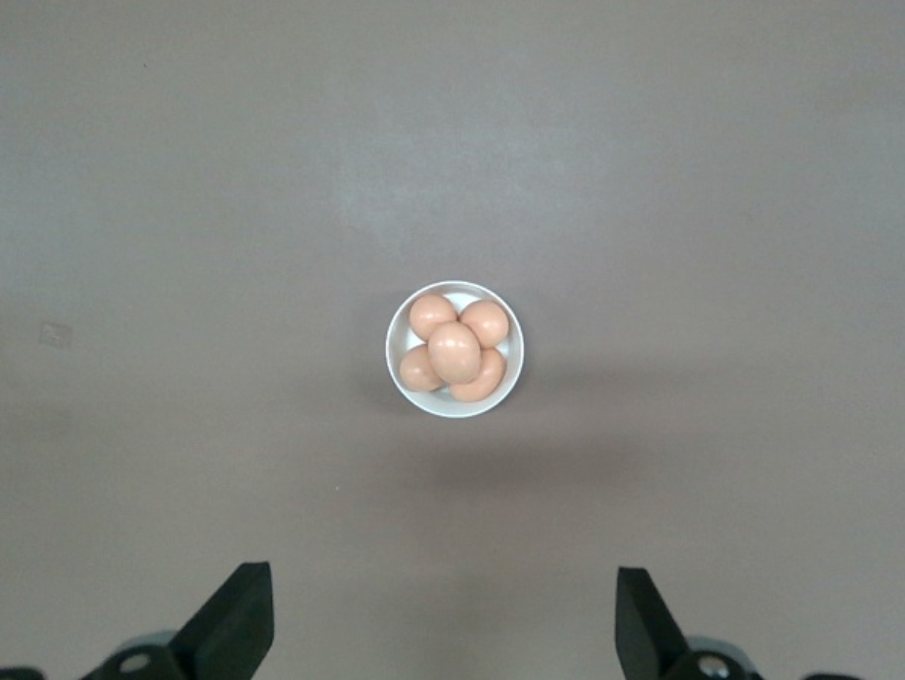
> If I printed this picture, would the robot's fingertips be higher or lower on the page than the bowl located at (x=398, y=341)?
lower
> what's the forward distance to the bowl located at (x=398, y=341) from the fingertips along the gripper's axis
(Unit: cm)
approximately 36.9 cm
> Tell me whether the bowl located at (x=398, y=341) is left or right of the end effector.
left
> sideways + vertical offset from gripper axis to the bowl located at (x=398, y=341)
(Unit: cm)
left: 6.6 cm; up: 3.9 cm
